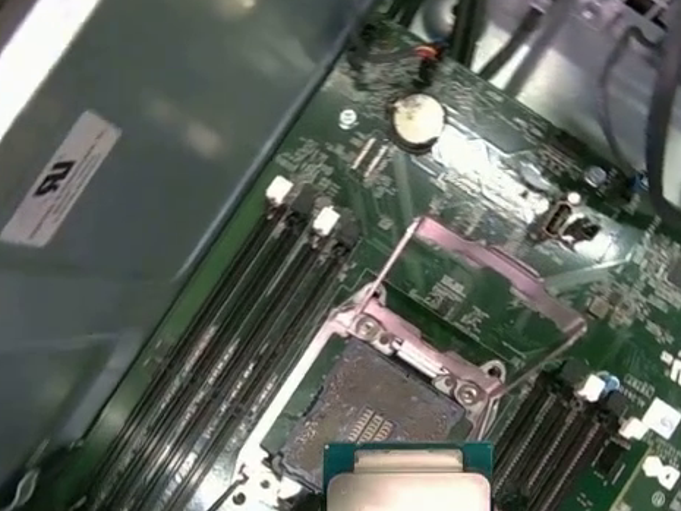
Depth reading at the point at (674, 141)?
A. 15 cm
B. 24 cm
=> B
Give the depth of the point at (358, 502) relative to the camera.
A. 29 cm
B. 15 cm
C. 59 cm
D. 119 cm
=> B
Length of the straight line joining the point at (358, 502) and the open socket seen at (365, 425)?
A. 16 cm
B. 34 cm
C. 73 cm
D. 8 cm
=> D
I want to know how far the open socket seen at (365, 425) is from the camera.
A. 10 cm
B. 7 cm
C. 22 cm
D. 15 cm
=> C
